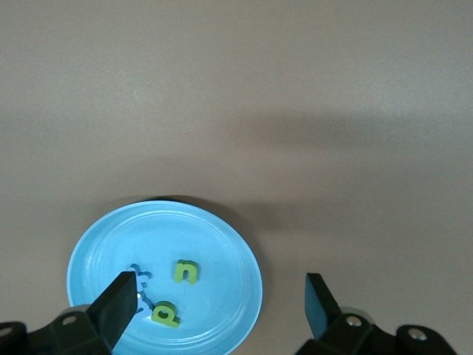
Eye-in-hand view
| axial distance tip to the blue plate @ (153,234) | 5.3 in |
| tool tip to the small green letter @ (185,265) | 5.7 in |
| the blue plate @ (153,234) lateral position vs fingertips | Left by 3.1 in |
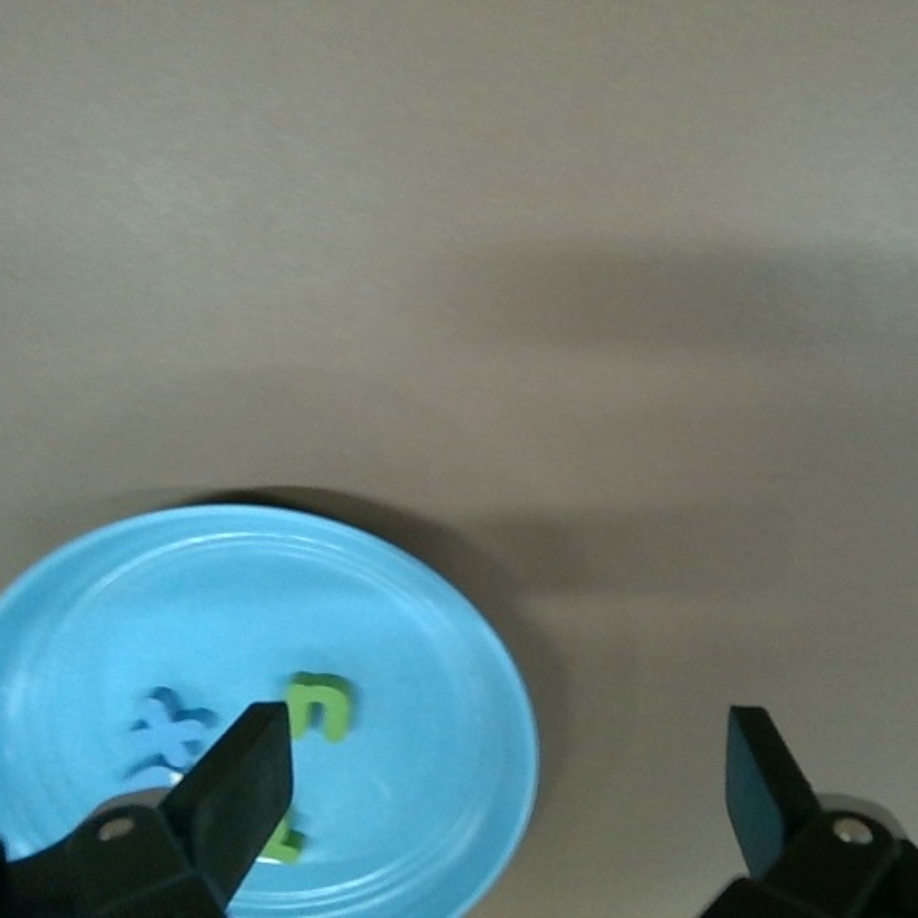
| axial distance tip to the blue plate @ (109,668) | 3.9 in |
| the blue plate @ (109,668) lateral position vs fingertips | Left by 5.9 in |
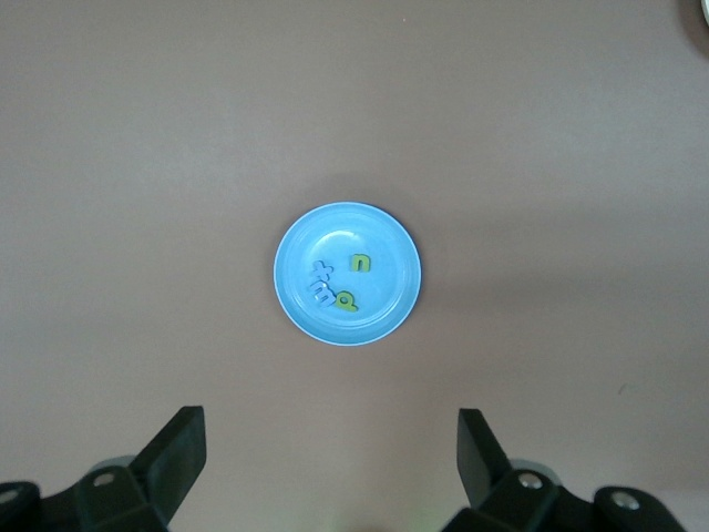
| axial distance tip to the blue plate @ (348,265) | 17.3 in |
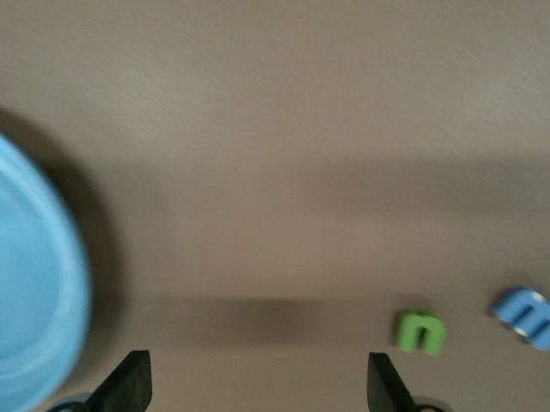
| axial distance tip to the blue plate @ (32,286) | 2.3 in |
